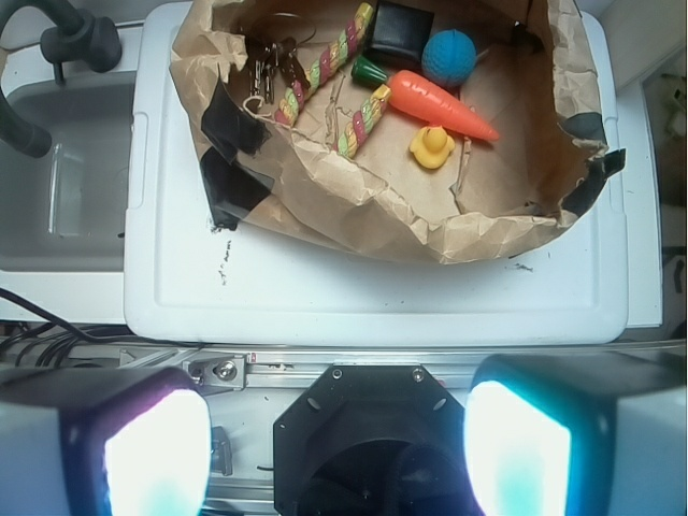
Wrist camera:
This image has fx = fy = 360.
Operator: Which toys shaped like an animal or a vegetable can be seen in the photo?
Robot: A duck and a carrot
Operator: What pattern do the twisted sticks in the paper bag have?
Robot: They have spiralling bands of several colours, including yellow, green and dark pink.
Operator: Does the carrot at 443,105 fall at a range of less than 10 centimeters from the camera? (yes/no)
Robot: No.
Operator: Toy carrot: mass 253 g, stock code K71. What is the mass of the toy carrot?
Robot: 253 g
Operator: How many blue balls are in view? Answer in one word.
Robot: One
